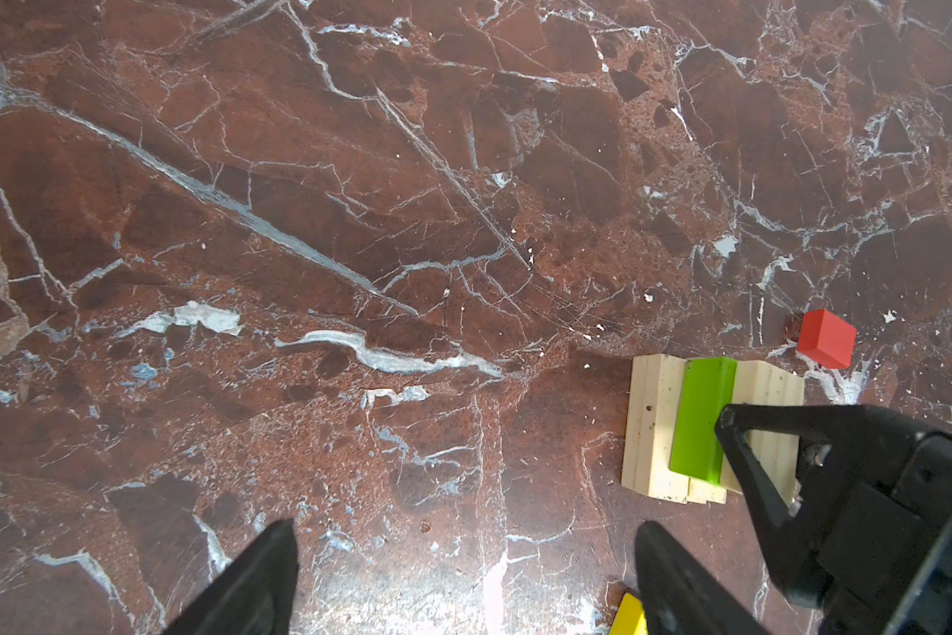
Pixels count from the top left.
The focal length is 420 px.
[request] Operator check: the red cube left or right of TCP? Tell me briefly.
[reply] Hmm, right.
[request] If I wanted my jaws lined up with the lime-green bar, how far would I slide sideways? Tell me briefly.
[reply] Something like 4.7 in right.
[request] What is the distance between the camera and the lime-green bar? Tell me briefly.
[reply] Somewhere near 8.5 in.
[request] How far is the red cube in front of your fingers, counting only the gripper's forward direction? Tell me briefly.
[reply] Estimated 7.5 in.
